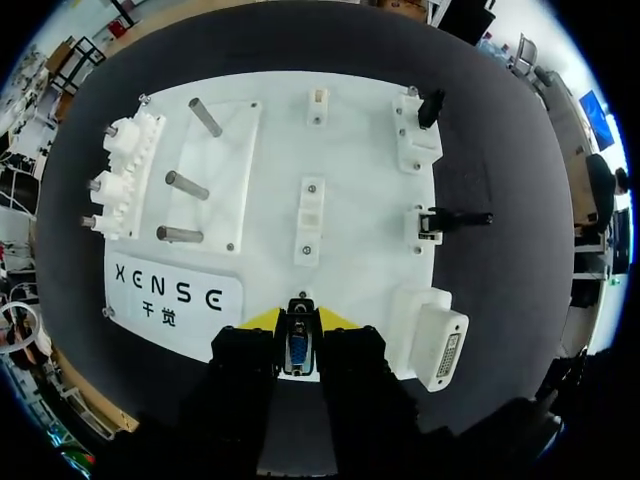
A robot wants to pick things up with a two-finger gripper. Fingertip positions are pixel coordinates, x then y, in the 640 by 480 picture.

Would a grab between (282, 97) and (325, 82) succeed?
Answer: No

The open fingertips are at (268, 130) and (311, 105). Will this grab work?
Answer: No

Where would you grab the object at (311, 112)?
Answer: [[294, 105], [340, 107]]

